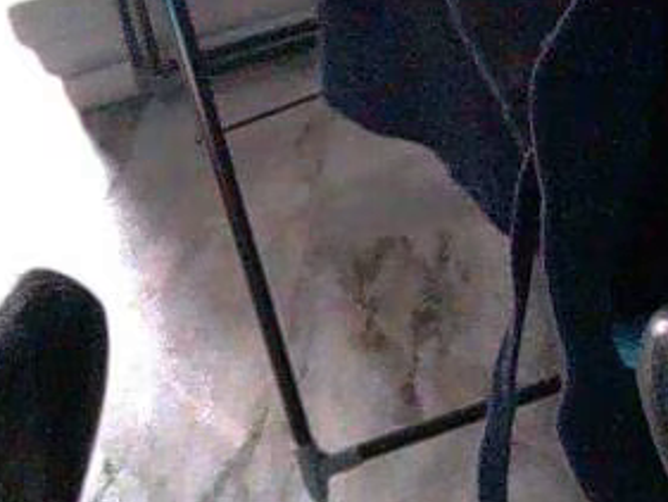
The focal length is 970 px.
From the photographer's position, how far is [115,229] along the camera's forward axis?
125.5cm

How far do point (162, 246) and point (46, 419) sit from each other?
1.15 meters

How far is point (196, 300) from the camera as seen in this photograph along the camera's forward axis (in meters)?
1.13

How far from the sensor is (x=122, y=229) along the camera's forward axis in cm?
125.3

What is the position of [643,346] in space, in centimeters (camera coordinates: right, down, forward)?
(3.3, 1.0, 10.4)

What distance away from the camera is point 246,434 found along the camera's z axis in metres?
0.98

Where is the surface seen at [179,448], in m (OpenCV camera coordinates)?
(-0.156, 0.200, 0.972)

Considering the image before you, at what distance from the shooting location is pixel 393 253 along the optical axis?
3.799 ft

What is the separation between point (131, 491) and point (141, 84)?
712mm

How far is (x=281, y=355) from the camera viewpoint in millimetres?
845

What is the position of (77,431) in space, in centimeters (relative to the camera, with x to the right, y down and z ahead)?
(-2.4, 1.7, 9.0)

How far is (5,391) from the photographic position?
0.07 meters

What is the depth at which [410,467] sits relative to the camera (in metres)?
0.92

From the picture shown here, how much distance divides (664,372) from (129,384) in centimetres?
99.4

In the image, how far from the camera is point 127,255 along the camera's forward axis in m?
1.21
